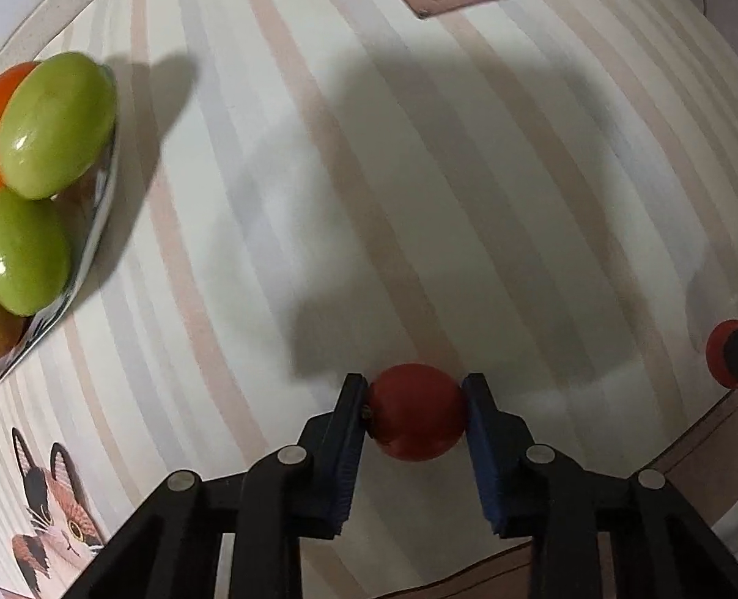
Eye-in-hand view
the camera and the spot at <94, 323> more than 100mm apart? (Y/N) Y
Based on this photo, what's the distance between the spot at <520, 313> and the spot at <119, 368> (mm)? 179mm
Depth reading at the spot at <520, 313> (mm)? 127mm
How far is the spot at <623, 345> from where the picture was taken (mm)? 121mm
What depth does the camera see the spot at <287, 89> at (mm)? 146mm
I need to know which is nearer the camera, the spot at <119, 368> or the spot at <696, 268>. the spot at <696, 268>
How much is the distance from the spot at <287, 89> to the spot at <696, 268> (mm)? 200mm
Measure how far the spot at <94, 323> and the spot at <623, 345> are from each other. In mm, please. 241mm
